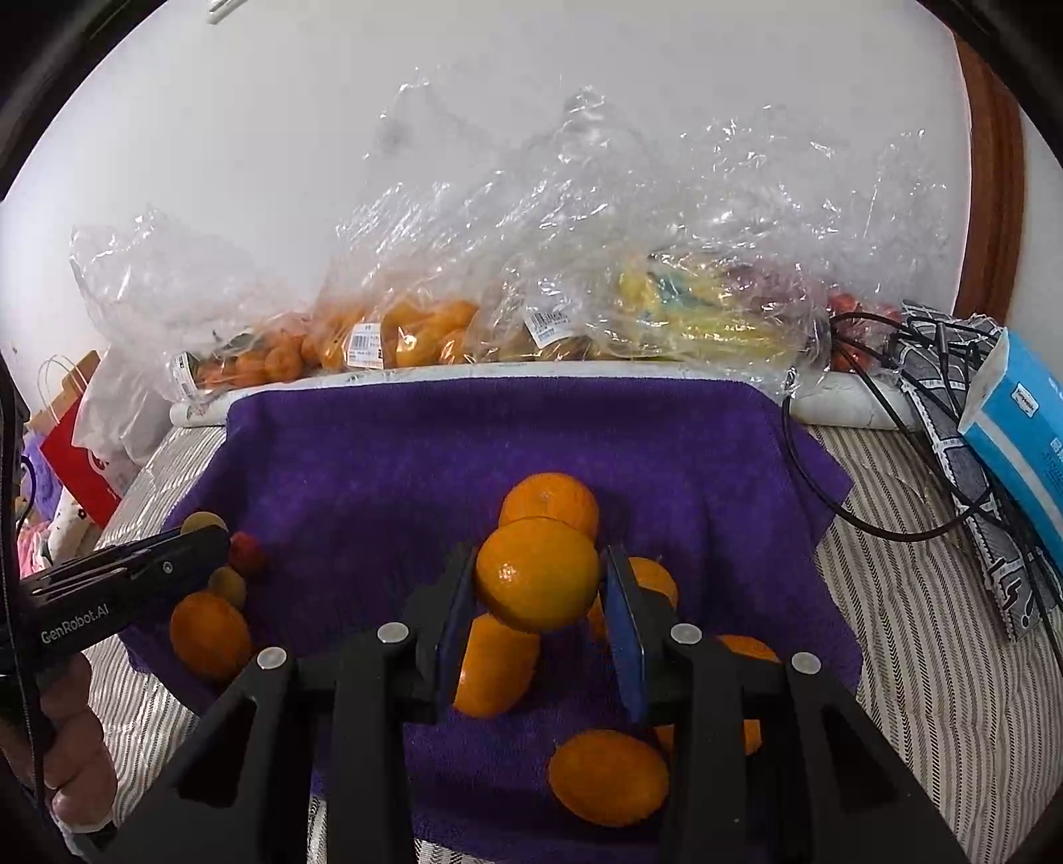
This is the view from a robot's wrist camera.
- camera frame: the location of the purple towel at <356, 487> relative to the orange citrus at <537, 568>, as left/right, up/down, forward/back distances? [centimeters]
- Left: 10.6 centimeters; up: 0.9 centimeters; forward: 11.9 centimeters.
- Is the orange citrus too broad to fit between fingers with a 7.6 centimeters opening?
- No.
